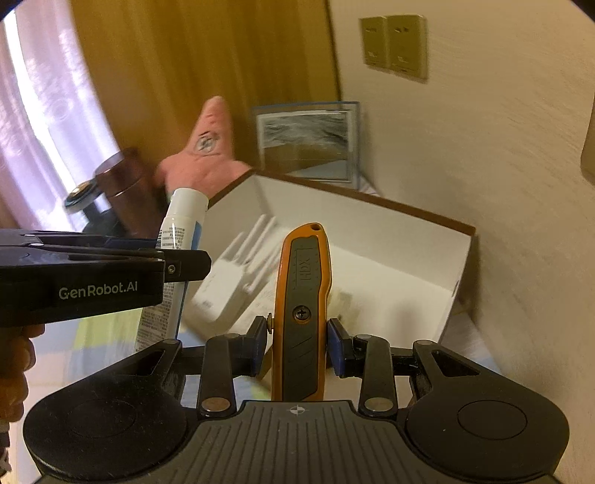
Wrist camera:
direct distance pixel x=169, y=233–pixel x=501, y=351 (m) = 0.36
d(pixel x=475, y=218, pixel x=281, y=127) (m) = 0.39
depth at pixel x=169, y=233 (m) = 0.17
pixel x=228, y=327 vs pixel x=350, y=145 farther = pixel x=350, y=145
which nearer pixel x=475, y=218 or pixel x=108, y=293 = pixel x=108, y=293
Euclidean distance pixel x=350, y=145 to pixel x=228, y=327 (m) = 0.37
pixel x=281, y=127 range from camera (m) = 0.50
